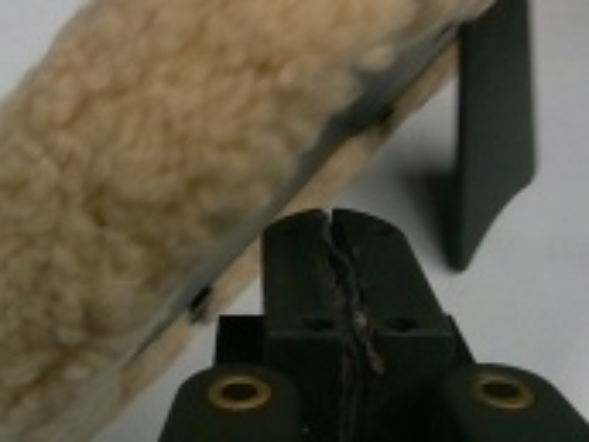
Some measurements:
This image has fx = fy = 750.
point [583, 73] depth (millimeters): 273
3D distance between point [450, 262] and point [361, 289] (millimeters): 127
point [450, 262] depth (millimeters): 212
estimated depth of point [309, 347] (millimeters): 79
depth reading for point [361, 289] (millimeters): 90
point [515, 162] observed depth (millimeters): 222
